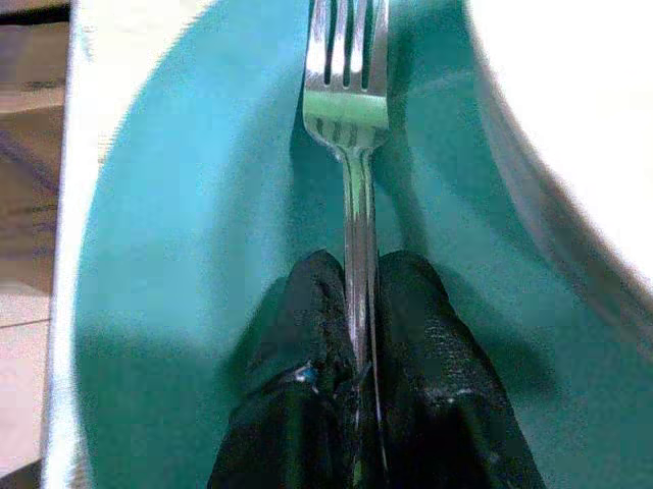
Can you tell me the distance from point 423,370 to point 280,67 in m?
0.089

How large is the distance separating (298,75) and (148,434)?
0.095m

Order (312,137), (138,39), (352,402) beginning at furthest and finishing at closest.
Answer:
(138,39) > (312,137) > (352,402)

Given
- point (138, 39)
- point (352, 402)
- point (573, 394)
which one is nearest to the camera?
point (352, 402)

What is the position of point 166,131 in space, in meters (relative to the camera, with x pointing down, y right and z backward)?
(-0.026, -0.040, -0.101)

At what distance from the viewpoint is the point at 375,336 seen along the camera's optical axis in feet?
0.265

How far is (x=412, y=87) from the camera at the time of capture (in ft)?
0.391

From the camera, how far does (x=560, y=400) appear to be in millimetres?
88

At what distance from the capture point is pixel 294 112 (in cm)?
11.4

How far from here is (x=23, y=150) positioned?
1.415ft

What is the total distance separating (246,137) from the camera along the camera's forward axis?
110 millimetres

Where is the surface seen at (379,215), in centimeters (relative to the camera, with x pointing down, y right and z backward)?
(-0.6, 1.4, -11.0)

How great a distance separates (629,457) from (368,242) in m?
0.069

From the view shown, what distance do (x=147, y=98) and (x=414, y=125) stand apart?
0.070 meters

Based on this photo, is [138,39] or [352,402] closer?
[352,402]

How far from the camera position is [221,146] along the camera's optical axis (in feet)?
0.353

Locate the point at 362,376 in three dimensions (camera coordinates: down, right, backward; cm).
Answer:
(2.6, 0.7, -7.8)

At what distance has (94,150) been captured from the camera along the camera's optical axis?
131mm

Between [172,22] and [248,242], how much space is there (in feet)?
0.330

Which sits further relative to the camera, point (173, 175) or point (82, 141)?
point (82, 141)

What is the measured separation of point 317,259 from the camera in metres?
0.093

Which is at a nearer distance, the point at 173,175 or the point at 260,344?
the point at 260,344
